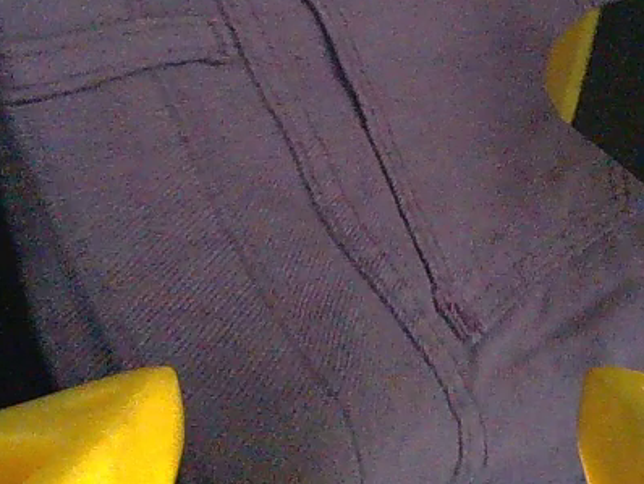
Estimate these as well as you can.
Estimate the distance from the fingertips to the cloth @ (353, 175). 8.9 centimeters
